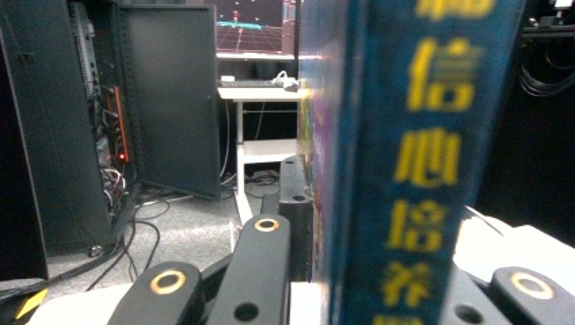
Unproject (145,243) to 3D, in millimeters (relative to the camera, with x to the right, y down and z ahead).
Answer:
(-717, 404, 1477)

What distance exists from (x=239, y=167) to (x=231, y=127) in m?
0.26

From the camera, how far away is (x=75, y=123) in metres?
1.15

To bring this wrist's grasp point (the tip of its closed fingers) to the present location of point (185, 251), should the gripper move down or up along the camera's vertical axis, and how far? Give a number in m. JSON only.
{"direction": "down", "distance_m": 0.433}

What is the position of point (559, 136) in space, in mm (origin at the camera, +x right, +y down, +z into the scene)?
(1114, -111, 1201)

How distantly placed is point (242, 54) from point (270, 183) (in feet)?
3.09

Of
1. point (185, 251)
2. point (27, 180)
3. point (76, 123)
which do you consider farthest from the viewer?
point (185, 251)

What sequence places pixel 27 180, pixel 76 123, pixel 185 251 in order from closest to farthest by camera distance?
pixel 27 180 < pixel 76 123 < pixel 185 251

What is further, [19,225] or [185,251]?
[185,251]

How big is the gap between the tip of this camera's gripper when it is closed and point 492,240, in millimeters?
550

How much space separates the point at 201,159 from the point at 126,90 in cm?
57.4

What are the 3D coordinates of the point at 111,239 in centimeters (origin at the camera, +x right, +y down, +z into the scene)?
(-82.6, 35.7, 137.1)

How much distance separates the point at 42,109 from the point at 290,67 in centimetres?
121.1

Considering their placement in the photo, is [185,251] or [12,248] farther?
[185,251]

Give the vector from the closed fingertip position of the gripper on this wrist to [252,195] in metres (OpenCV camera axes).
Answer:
(-0.248, 0.219, 1.888)

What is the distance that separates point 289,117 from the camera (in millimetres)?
1969

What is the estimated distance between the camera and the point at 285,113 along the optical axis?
1.95 m

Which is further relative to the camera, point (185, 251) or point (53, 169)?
point (185, 251)

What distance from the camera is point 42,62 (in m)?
1.04

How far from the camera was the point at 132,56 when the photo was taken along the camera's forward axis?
1.59 meters

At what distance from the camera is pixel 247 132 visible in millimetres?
1922

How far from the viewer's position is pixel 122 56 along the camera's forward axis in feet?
5.14

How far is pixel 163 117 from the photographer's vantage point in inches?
64.83

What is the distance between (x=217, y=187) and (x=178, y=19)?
88.1 cm

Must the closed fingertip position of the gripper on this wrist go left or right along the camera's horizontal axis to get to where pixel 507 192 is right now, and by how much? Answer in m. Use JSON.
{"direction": "right", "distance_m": 1.032}

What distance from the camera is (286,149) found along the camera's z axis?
1.94m

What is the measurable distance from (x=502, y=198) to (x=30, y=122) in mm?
2038
